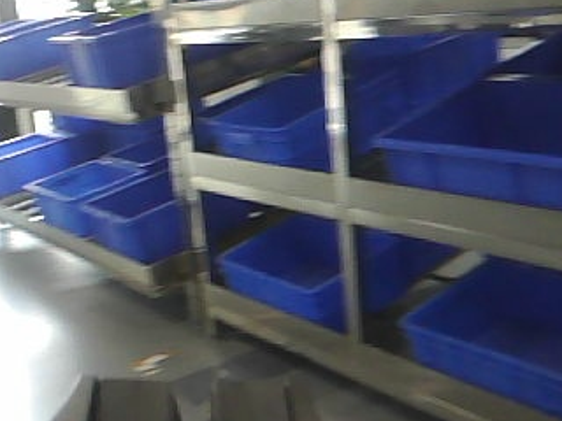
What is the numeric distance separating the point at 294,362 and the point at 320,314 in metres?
0.300

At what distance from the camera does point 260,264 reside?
95.62 inches

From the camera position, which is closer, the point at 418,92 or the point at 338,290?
the point at 338,290

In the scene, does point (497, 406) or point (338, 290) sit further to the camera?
point (338, 290)

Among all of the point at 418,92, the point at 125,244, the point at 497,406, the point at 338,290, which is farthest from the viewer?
the point at 125,244

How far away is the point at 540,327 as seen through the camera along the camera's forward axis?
2026 millimetres

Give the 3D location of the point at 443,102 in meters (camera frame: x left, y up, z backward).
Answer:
(-0.341, 0.230, -1.923)

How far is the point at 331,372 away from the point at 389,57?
839 millimetres

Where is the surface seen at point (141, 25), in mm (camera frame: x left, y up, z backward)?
(399, 532, -2468)

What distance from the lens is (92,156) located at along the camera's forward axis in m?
3.980

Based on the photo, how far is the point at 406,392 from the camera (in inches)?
76.04

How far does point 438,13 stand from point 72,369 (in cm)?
143.2

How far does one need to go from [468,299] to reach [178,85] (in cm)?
96.8

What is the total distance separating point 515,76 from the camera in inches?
77.37

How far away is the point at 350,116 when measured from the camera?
193.6 cm

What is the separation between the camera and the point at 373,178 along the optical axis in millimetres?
1936

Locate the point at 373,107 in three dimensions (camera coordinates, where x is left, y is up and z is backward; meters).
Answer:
(-0.226, 0.256, -2.222)

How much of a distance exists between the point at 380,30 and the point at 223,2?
0.516 metres

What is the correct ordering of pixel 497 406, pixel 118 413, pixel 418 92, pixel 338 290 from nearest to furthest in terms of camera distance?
pixel 118 413 < pixel 497 406 < pixel 338 290 < pixel 418 92

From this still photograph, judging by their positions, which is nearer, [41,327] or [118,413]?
[118,413]

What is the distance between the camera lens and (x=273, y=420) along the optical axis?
0.333 ft

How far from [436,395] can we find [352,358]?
0.251 metres

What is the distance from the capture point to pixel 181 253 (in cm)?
263.9
